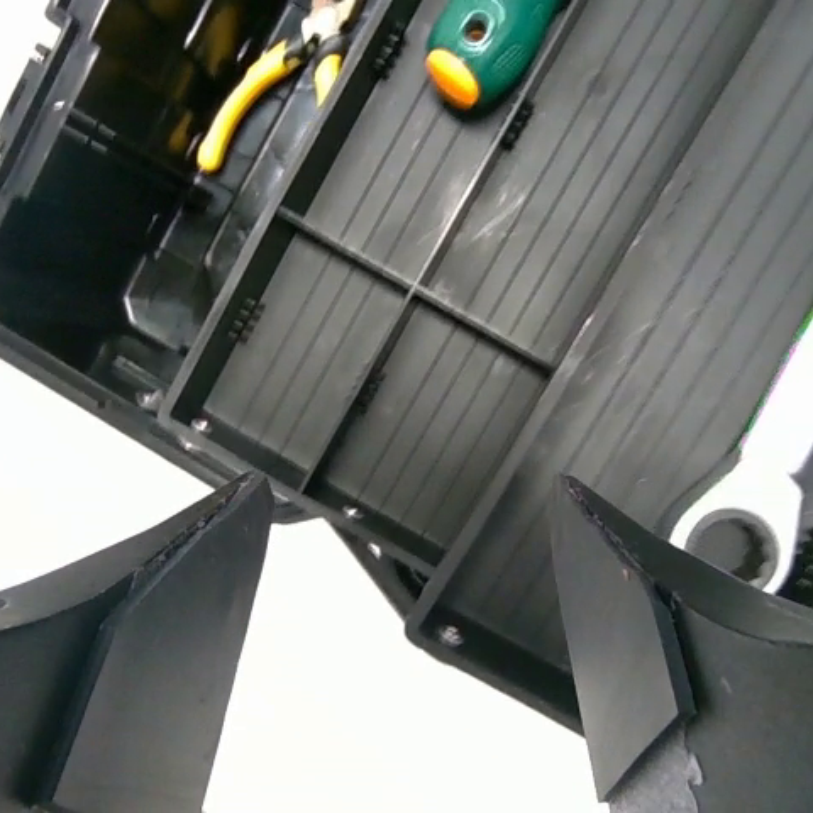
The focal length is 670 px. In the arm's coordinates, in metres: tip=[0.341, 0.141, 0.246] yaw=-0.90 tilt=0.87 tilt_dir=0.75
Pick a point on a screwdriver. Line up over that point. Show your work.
Screwdriver: pixel (483, 43)
Going straight down, the gripper lands at: (447, 453)
Gap right in the image ~ 0.013 m
Gap up in the image ~ 0.135 m
Image right, in the arm's axes = (cos(yaw), sin(yaw)) = (cos(-0.90), sin(-0.90)) = (0.622, -0.783)
Image up, in the arm's axes = (-sin(yaw), cos(yaw)) = (0.783, 0.622)
Move = gap right * image right + gap up * image up = 0.013 * (0.622, -0.783) + 0.135 * (0.783, 0.622) = (0.114, 0.074) m
Target = tip + move = (0.341, 0.141) + (0.114, 0.074) = (0.455, 0.215) m
Length of the move = sqrt(0.114**2 + 0.074**2) = 0.136 m
Lined up to begin with (within 0.02 m)? 0.136 >= 0.02, so no
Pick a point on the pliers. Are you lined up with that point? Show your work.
Pliers: pixel (322, 41)
Going straight down, the gripper lands at: (447, 453)
Gap right in the image ~ -0.077 m
Gap up in the image ~ 0.210 m
Image right, in the arm's axes = (cos(yaw), sin(yaw)) = (cos(-0.90), sin(-0.90)) = (0.622, -0.783)
Image up, in the arm's axes = (-sin(yaw), cos(yaw)) = (0.783, 0.622)
Move = gap right * image right + gap up * image up = -0.077 * (0.622, -0.783) + 0.210 * (0.783, 0.622) = (0.117, 0.191) m
Target = tip + move = (0.341, 0.141) + (0.117, 0.191) = (0.458, 0.332) m
Length of the move = sqrt(0.117**2 + 0.191**2) = 0.224 m
Lined up (within 0.02 m)? 0.224 >= 0.02, so no
